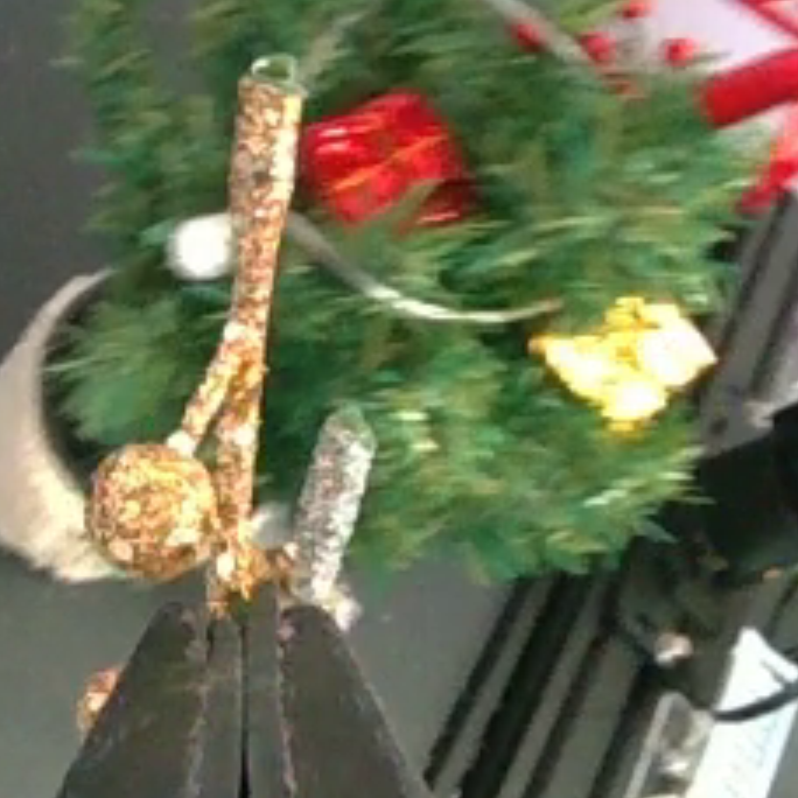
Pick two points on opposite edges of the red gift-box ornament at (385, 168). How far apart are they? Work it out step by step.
Physical size ≈ 3.6 cm
Edge pixels: (313, 193), (452, 147)
Size in the image = √((452 - 313)² + (193 - 147)²) = 146 px
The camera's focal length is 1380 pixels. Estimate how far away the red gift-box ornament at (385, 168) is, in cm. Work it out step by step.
Distance from the camera = focal length × physical size / size in the image = 1380 × 3.6 / 146 = 34.0 cm
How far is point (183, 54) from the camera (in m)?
0.647
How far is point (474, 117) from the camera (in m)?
0.339
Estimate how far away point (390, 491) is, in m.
0.322
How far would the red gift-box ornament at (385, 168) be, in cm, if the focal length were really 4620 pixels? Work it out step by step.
Distance from the camera = focal length × physical size / size in the image = 4620 × 3.6 / 146 = 113.9 cm
